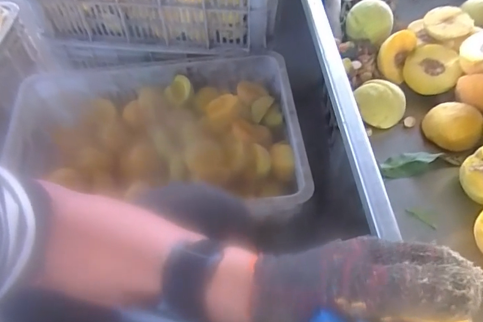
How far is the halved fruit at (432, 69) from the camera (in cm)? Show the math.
Edge pixels: (402, 70), (461, 70)
Actual size ≈ 7.8 cm
Apparent size = 461 - 402 = 59 px
Focal length ≈ 370 px
Depth = focal length × actual size / apparent size = 370 × 7.8 / 59 = 48.9 cm
